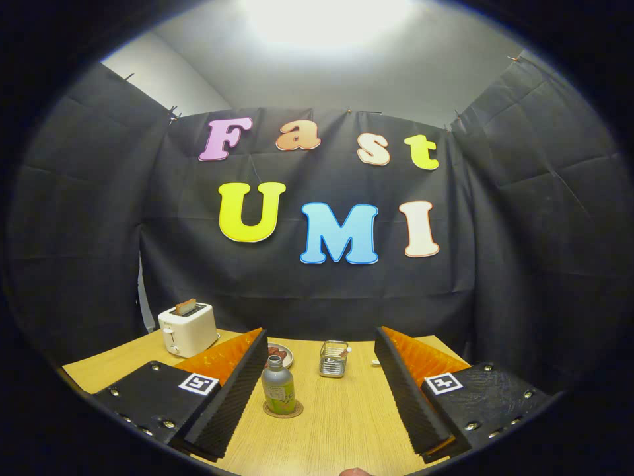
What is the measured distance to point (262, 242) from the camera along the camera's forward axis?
0.887 metres

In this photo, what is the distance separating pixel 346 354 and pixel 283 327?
0.411 metres

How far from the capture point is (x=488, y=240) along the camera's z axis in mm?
683

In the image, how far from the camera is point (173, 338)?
47.9 centimetres

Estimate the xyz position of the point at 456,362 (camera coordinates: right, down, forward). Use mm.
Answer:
(73, 75, 77)

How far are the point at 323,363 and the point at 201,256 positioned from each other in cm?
73.2

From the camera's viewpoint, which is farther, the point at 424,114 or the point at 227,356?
the point at 424,114

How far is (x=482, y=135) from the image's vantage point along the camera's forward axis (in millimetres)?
671

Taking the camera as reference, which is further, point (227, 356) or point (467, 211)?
point (467, 211)

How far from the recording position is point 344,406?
33.8cm

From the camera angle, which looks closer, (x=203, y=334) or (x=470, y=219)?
(x=203, y=334)

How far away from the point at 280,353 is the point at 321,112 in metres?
1.289

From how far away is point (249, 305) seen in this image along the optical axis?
846mm

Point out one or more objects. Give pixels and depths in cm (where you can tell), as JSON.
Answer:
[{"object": "small plate", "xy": [282, 354]}, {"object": "round coaster", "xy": [297, 410]}, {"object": "white toaster", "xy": [187, 329], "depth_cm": 50.3}, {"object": "wooden table", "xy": [353, 424]}, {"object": "cup", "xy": [333, 359], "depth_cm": 49.5}]

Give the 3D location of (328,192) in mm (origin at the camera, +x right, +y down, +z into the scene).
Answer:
(49, -225, 916)

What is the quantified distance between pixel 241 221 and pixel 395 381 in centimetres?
91.8

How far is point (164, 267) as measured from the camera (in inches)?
34.75

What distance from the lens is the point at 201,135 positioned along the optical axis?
1003 millimetres
